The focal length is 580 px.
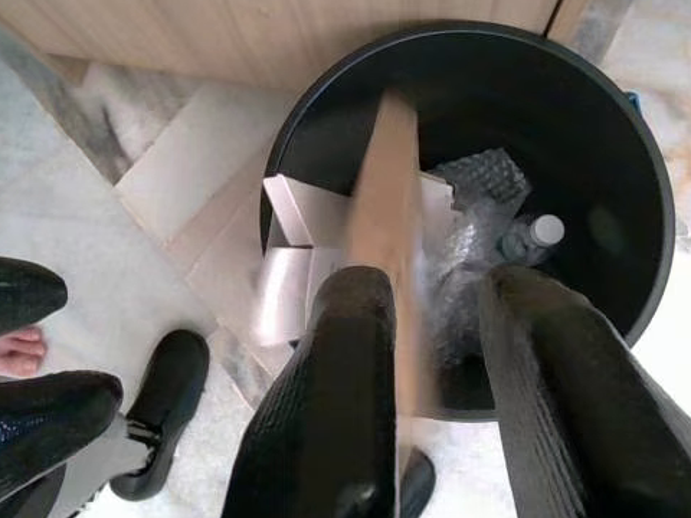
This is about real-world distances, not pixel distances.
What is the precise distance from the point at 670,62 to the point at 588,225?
336 mm

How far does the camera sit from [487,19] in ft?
1.307

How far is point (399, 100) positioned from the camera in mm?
477

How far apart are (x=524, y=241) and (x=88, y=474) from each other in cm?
44.7

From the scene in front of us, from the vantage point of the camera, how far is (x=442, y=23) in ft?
1.338

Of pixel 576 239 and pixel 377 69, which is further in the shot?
pixel 576 239

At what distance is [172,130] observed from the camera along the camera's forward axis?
743 millimetres

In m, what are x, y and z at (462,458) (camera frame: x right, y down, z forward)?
(0.133, 0.226, 0.660)

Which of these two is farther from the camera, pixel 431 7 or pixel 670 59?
pixel 670 59

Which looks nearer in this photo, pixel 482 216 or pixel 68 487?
pixel 68 487

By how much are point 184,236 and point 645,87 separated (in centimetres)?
59.4

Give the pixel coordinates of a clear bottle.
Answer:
(534,236)

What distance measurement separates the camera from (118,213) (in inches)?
28.98

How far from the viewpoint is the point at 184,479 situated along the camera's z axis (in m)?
0.679

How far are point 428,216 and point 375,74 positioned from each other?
0.632 ft

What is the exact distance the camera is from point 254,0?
0.441 metres

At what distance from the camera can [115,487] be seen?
0.664 metres

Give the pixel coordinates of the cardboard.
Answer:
(386, 200)

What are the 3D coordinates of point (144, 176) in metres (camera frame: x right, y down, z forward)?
(-0.255, -0.105, 0.739)
